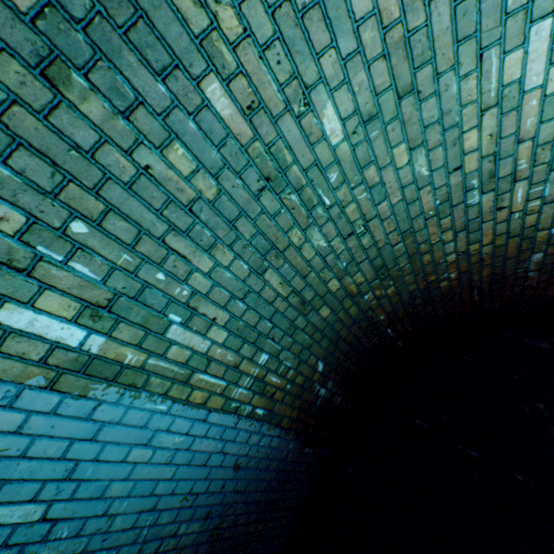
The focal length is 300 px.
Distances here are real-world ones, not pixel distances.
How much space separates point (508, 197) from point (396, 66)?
1323 millimetres

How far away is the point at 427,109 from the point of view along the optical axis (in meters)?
1.53

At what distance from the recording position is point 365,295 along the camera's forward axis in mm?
2542

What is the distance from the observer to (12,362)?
3.58 feet

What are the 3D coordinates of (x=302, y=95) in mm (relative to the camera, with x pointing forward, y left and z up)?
(1330, -111, 797)

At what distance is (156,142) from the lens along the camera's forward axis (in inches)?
46.1

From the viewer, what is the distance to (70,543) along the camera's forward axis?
1.42 meters

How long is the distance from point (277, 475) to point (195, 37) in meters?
3.12

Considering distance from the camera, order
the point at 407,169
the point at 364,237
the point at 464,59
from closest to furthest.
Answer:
1. the point at 464,59
2. the point at 407,169
3. the point at 364,237

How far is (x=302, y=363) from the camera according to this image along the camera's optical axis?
2.46 meters

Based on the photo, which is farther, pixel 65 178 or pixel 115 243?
pixel 115 243

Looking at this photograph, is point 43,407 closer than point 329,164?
Yes

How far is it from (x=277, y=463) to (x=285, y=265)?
188cm

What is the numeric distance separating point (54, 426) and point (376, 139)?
202 centimetres

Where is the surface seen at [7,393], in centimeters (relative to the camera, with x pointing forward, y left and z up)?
(110, 100, -43)

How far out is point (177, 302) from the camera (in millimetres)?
1493

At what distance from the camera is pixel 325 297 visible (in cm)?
228

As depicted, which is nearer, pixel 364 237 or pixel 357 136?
pixel 357 136

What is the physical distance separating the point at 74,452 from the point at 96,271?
838mm

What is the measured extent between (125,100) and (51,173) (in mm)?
356

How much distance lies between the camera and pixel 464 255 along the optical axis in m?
2.55

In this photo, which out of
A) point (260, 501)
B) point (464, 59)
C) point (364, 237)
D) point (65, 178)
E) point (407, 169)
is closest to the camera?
point (65, 178)

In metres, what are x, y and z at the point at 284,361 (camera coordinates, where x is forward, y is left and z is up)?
(2.28, -0.06, -0.65)
